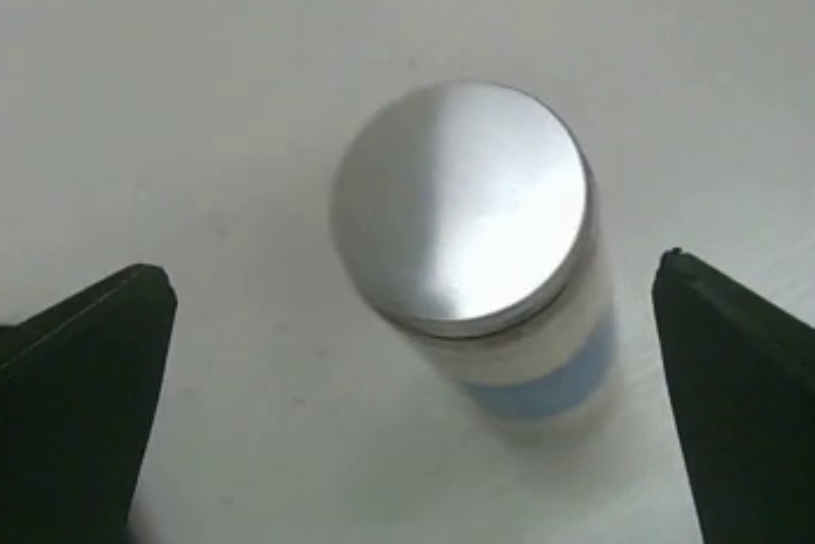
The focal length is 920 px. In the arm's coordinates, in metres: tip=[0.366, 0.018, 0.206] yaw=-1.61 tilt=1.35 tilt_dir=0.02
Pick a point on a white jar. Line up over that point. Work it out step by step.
White jar: at (461, 206)
Where the gripper would land: (477, 361)
Gap right in the picture: about 0.001 m
Gap up in the picture: about 0.029 m
Picture right, in the arm's axes = (cos(yaw), sin(yaw)) = (cos(-1.61), sin(-1.61)) = (-0.039, -0.999)
Picture up, in the arm's axes = (-sin(yaw), cos(yaw)) = (0.999, -0.039)
Move = gap right * picture right + gap up * picture up = 0.001 * (-0.039, -0.999) + 0.029 * (0.999, -0.039) = (0.029, -0.002) m
New position = tip + move = (0.366, 0.018) + (0.029, -0.002) = (0.395, 0.016) m
Length of the move = sqrt(0.029^2 + (-0.002)^2) = 0.029 m
Lined up before the move (within 0.02 m)? 0.029 >= 0.02, so no
